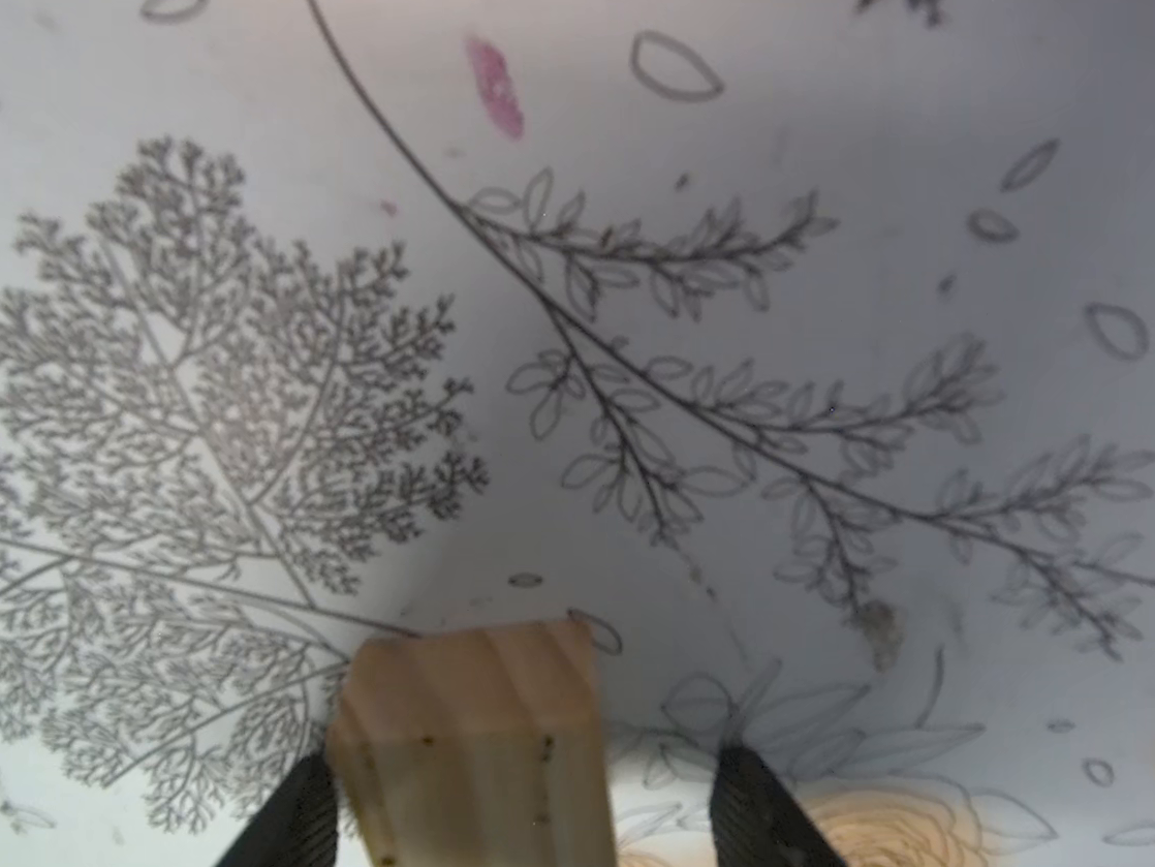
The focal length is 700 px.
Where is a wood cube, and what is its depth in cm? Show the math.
Pixel: (467, 715)
Edges: (341, 789), (605, 760)
Apparent size = √((605 - 341)² + (789 - 760)²) = 266 px
Actual size ≈ 3.1 cm
Distance from the camera = focal length × actual size / apparent size = 700 × 3.1 / 266 = 8.2 cm
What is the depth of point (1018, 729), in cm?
9.1
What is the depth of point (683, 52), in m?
0.06
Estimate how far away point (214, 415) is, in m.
0.07
